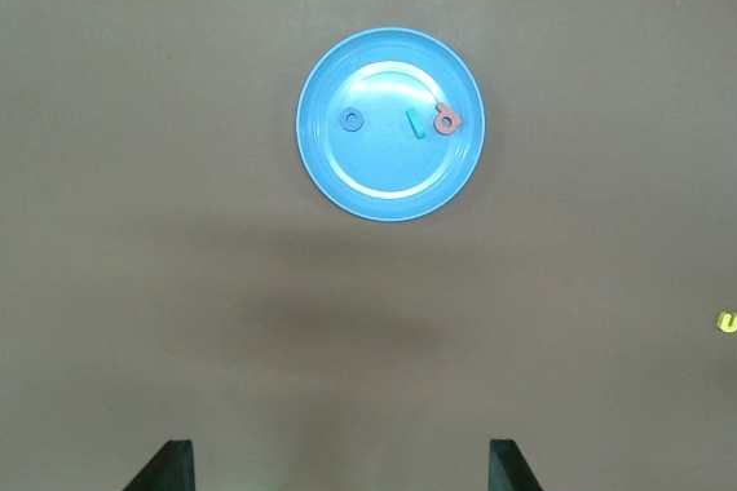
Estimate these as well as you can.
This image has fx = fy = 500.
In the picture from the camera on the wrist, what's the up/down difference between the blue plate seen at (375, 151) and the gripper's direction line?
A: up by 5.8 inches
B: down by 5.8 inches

A

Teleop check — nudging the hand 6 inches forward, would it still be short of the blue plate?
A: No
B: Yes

B

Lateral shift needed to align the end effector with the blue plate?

Right by 0.4 inches.

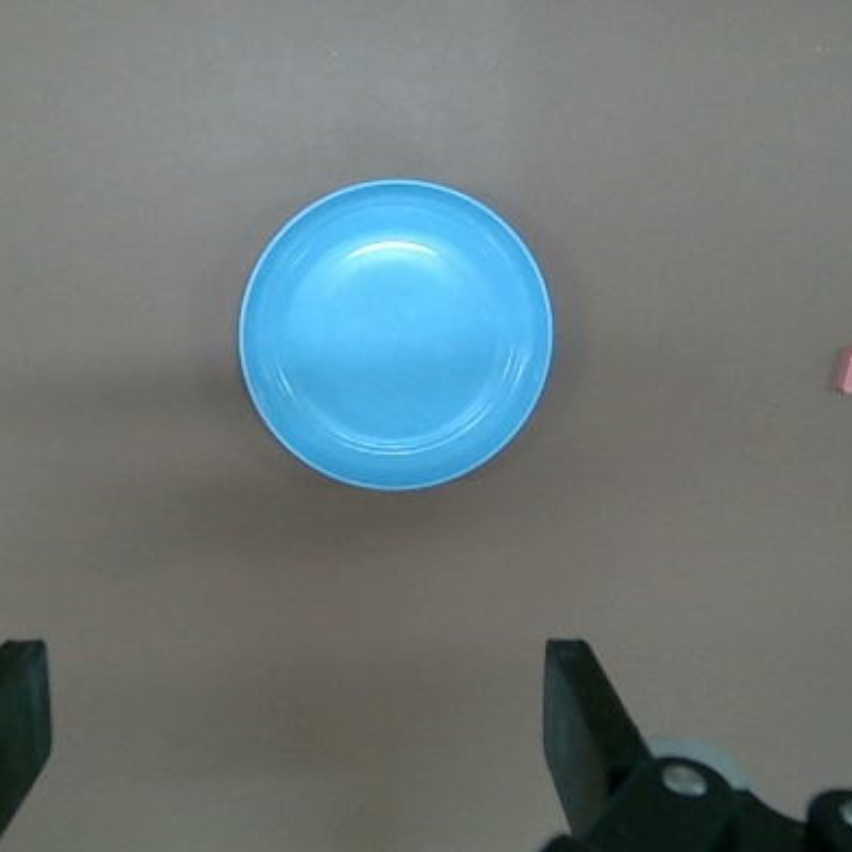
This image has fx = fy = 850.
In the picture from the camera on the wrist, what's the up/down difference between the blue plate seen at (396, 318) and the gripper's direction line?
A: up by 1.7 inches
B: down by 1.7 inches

A

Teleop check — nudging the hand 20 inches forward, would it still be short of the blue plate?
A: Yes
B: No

B

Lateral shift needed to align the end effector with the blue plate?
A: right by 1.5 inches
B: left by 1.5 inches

A

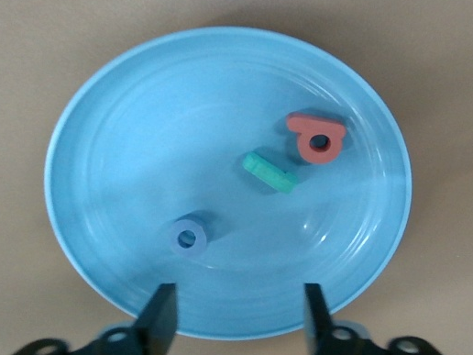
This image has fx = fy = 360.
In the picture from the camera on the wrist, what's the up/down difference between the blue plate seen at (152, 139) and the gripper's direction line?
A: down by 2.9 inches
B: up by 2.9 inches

B

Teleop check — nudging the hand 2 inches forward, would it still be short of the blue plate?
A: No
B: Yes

A

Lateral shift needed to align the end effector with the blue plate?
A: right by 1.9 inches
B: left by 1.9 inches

B

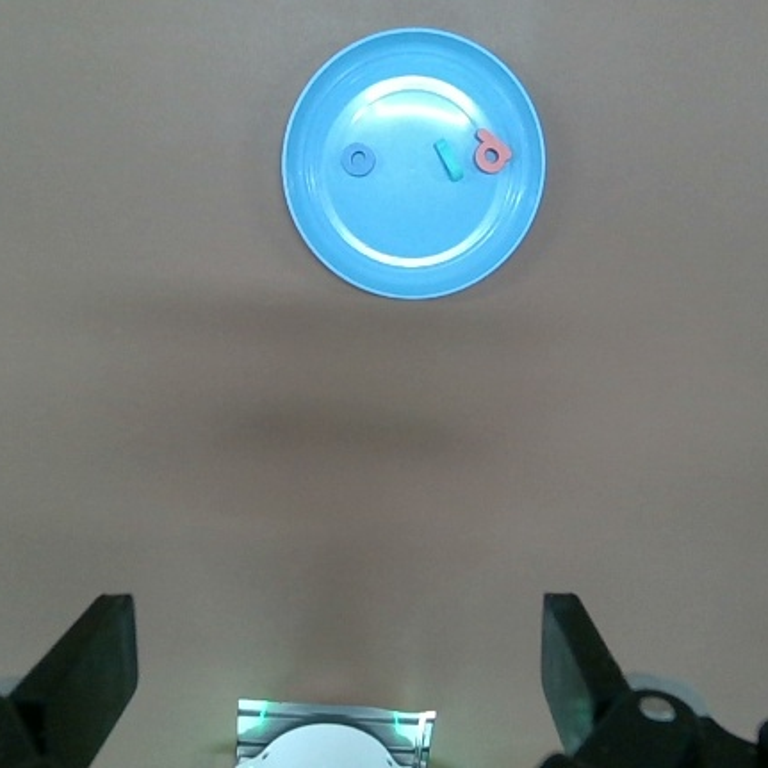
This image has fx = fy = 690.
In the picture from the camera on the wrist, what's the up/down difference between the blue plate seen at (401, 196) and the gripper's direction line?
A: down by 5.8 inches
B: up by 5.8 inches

B

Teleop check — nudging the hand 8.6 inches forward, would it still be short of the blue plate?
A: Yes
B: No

A

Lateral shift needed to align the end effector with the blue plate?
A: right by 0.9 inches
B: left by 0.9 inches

A

